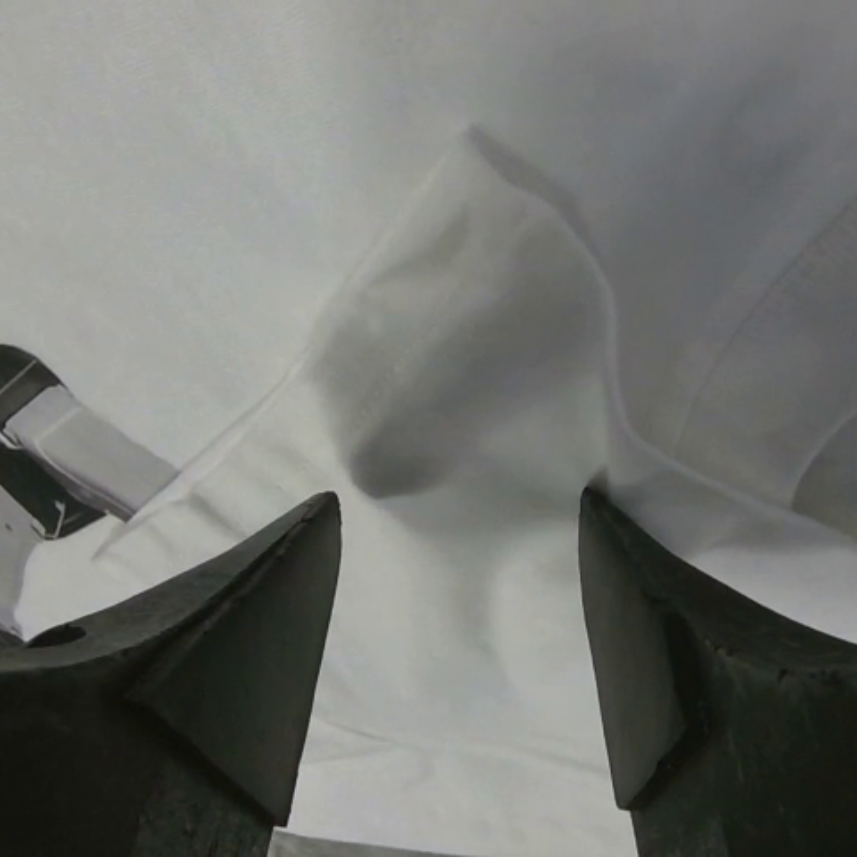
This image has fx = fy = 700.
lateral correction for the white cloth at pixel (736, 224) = right
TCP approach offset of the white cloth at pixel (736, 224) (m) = 0.010
